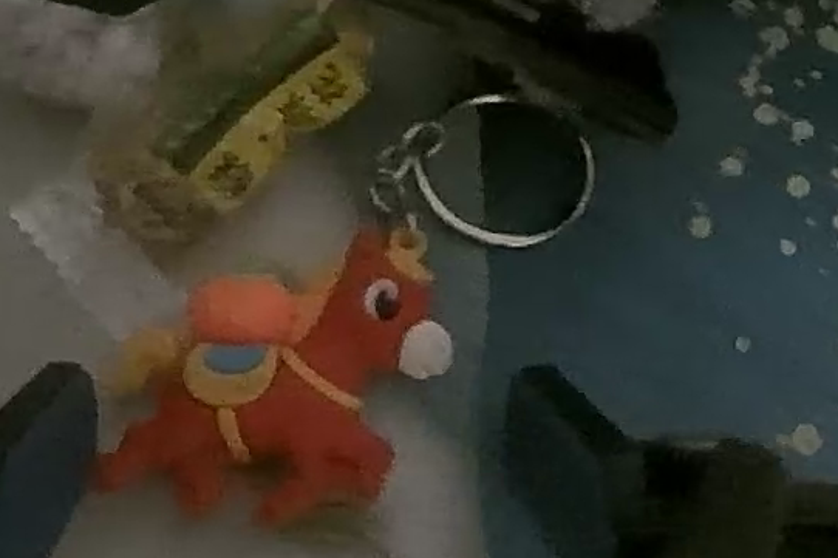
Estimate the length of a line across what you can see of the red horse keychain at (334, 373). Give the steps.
Real size ≈ 4.9 cm
Opposite edges: (133, 427), (451, 343)
Apparent size = √((451 - 133)² + (427 - 343)²) = 329 px
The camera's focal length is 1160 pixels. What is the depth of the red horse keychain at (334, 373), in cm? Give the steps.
Distance from the camera = focal length · real size / apparent size = 1160 · 4.9 / 329 = 17.3 cm
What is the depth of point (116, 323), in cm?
17.8
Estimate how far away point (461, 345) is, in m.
0.176
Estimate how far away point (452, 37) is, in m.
0.180
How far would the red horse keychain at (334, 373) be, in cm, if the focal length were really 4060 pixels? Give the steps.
Distance from the camera = focal length · real size / apparent size = 4060 · 4.9 / 329 = 60.5 cm
